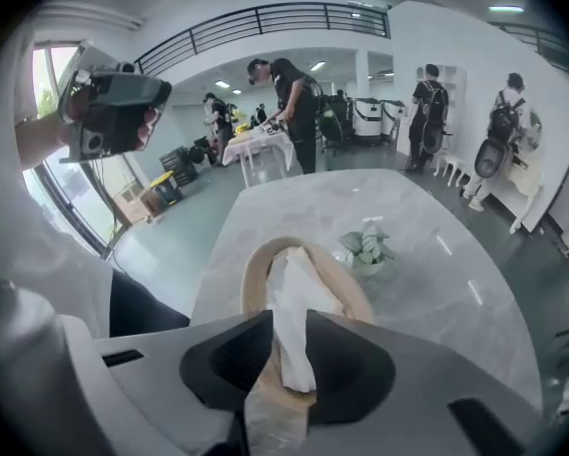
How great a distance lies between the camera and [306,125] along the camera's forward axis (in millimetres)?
1310

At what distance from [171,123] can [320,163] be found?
13.959 feet

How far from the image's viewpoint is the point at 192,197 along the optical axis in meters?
2.363

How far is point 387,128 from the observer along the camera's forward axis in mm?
2644

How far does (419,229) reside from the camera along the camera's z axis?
11.53 inches

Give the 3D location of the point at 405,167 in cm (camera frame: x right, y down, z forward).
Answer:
(200.5, -103.1, 201.2)

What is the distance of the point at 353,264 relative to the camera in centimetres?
21.8

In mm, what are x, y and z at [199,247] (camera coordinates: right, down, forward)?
(-896, 196, 1476)

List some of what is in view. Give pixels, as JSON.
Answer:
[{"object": "tissue", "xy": [294, 286]}, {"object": "oval box", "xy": [252, 267]}]

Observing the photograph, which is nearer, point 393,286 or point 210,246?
point 393,286

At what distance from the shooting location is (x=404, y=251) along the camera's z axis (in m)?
0.261

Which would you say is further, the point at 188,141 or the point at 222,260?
the point at 188,141

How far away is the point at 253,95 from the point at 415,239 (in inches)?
283.75

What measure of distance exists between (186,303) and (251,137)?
1.602m

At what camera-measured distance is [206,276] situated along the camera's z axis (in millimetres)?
299

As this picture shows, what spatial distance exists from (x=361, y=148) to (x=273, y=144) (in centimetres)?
245.2

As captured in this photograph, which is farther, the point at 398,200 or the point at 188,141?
the point at 188,141

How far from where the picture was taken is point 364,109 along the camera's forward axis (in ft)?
7.973
